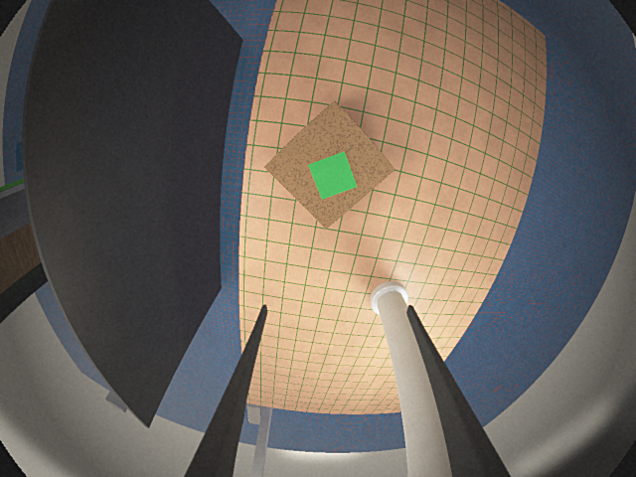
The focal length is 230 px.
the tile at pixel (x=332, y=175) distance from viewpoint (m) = 0.354
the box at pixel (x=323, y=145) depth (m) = 0.338
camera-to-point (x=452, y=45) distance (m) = 0.300
